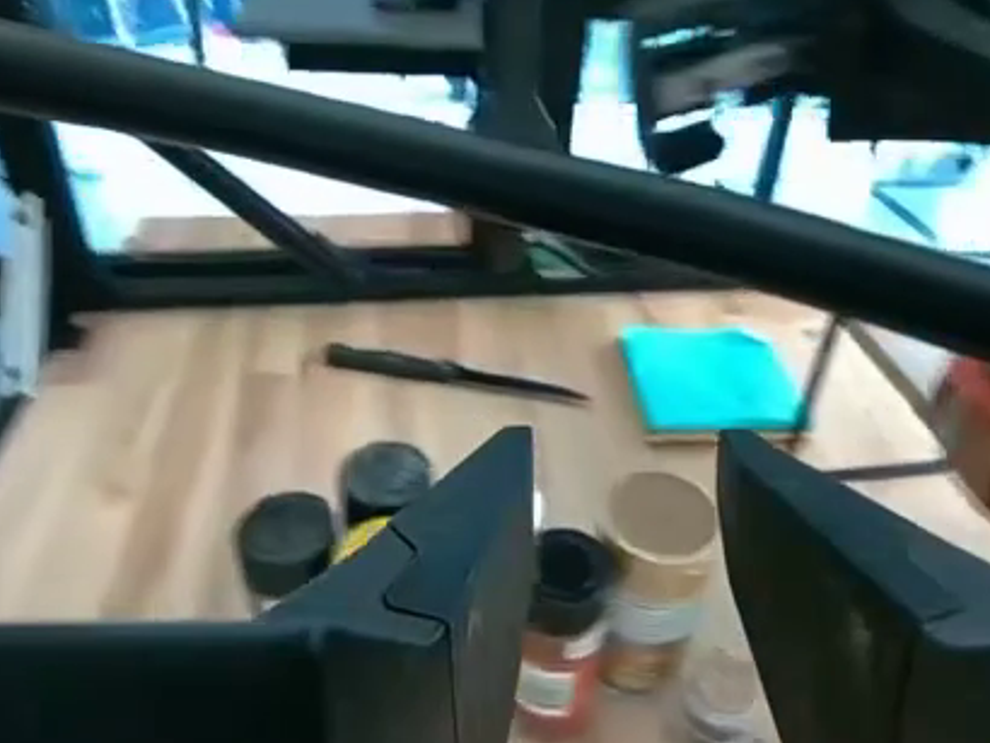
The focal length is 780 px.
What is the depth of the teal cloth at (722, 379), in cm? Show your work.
Real span ≈ 12.8 cm
Opposite edges: (631, 379), (790, 379)
Span in the image = 790 − 631 = 159 px
Distance from the camera = focal length × real span ÷ span in the image = 780 × 12.8 ÷ 159 = 62.8 cm
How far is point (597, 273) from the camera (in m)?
0.747
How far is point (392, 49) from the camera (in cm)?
96.3
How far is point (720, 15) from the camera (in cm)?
22.5
